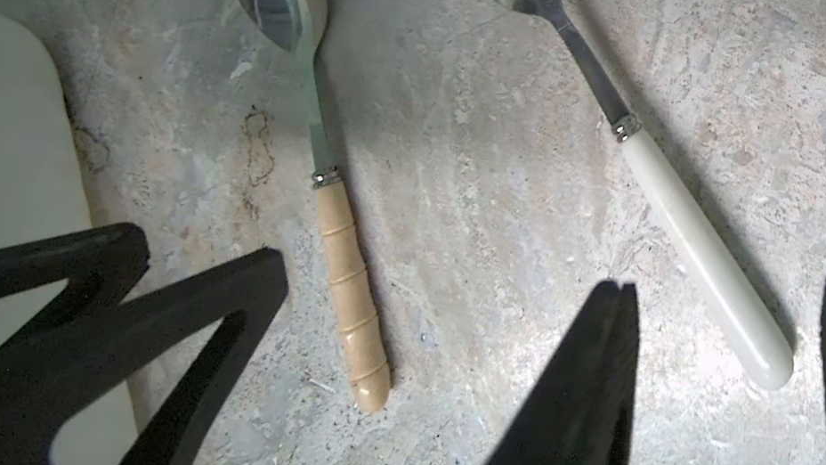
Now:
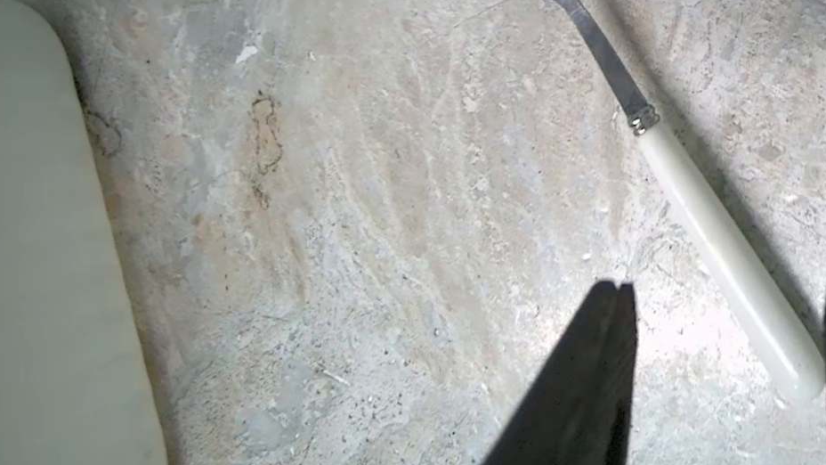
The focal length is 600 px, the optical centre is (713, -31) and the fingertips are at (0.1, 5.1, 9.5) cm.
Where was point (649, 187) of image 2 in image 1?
[631, 192]
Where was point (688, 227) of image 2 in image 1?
[667, 229]
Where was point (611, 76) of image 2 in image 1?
[596, 87]
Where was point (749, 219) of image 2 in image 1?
[724, 220]
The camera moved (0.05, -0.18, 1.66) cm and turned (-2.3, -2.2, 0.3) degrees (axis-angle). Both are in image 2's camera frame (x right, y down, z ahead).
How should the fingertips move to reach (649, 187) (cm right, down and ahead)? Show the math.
Match in image 1: (631, 192)
Lens distortion: small
With the camera's turn undone = (631, 192) rotated by (2.3, 2.2, -0.3) degrees = (656, 164)
Parallax in y = 164 − 187 = -23 px
Pixels from centre = 164 − (-31) = 195 px
Depth = (focal length × move down − pixels from centre × move ahead) / parallax = (600 × (-0.18) − 195 × 1.66) / (-23) = (-108 − 323.7) / (-23) = -431.7 / (-23) = 18.8 cm
Right of the camera ≈ -2.0 cm
Down from the camera ≈ 6.4 cm
Offset = (right, down, depth) − fingertips = (-2.0, 6.4, 18.8) − (0.1, 5.1, 9.5) = (-2.1, 1.3, 9.3) cm
Would closing now pinch that exact spot? no
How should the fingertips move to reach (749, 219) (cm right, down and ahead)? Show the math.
Match in image 1: (724, 220)
Lens distortion: small
With the camera's turn undone = (724, 220) rotated by (2.3, 2.2, -0.3) degrees = (748, 192)
Parallax in y = 192 − 219 = -27 px
Pixels from centre = 192 − (-31) = 223 px
Depth = (focal length × move down − pixels from centre × move ahead) / parallax = (600 × (-0.18) − 223 × 1.66) / (-27) = (-108 − 370.18) / (-27) = -478.18 / (-27) = 17.7 cm
Right of the camera ≈ 1.1 cm
Down from the camera ≈ 6.9 cm
Offset = (right, down, depth) − fingertips = (1.1, 6.9, 17.7) − (0.1, 5.1, 9.5) = (1.0, 1.8, 8.2) cm
Would closing now pinch that exact spot? no
